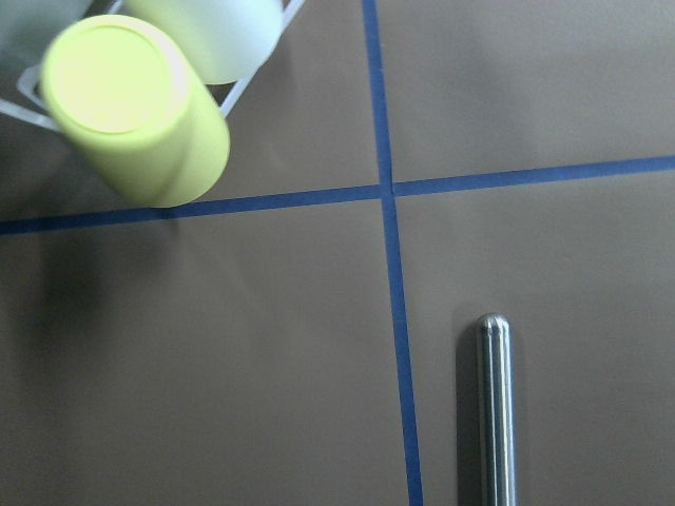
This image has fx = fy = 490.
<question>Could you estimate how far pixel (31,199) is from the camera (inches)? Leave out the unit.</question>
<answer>14.5</answer>
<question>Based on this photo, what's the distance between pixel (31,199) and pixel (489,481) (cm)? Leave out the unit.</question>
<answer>39.6</answer>
